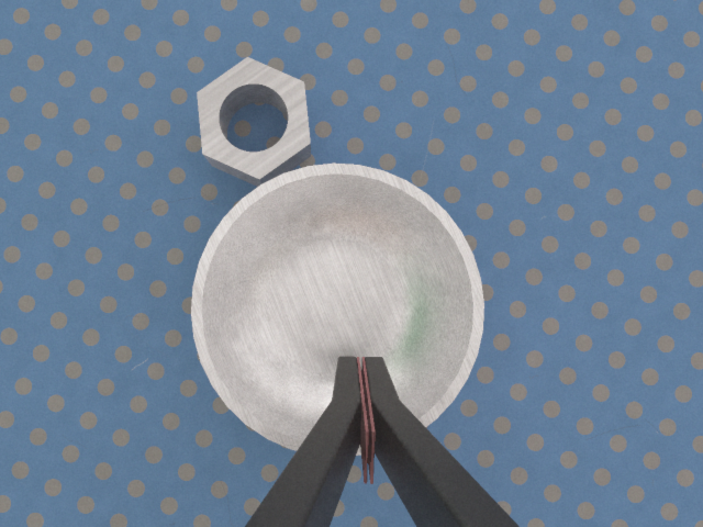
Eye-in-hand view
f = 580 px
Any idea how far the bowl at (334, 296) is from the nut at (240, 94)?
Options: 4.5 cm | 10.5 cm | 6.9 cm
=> 6.9 cm
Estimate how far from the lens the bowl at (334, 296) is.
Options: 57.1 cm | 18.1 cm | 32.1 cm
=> 18.1 cm
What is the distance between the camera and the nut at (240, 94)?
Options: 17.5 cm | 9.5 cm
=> 17.5 cm
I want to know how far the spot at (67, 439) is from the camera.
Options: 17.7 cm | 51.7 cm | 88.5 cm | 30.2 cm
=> 17.7 cm
